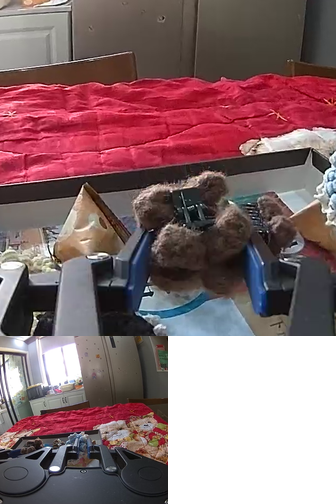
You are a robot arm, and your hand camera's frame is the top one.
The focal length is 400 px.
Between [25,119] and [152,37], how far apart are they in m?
1.01

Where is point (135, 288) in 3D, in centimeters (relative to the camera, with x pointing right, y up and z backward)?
(-1.0, -3.5, -11.0)

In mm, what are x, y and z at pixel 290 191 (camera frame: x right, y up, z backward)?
(105, -21, -329)

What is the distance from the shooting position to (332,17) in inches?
54.47

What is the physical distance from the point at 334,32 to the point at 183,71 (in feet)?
2.03

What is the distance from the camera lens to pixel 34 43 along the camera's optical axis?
160.6 centimetres

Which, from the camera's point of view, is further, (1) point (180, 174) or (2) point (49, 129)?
(2) point (49, 129)

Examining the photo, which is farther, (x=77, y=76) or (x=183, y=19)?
(x=183, y=19)

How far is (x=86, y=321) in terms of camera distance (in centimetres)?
7.5

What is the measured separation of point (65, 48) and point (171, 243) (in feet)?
5.46

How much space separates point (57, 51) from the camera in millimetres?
1639

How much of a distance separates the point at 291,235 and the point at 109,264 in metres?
0.16

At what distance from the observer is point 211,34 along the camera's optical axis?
1.41 meters

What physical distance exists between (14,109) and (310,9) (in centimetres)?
142.4

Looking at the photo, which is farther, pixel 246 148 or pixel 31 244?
pixel 246 148

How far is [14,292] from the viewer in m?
0.09

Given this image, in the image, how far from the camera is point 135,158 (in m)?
0.39

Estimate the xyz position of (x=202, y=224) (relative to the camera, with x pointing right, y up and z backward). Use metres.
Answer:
(0.013, -0.021, -0.145)

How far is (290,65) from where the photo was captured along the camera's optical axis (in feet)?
2.43

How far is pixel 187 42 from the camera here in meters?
1.41

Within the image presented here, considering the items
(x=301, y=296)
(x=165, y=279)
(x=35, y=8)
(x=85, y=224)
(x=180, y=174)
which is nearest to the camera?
(x=301, y=296)

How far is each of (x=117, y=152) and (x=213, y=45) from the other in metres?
1.15

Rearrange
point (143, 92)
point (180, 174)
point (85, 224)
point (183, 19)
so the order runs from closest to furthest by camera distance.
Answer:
1. point (85, 224)
2. point (180, 174)
3. point (143, 92)
4. point (183, 19)
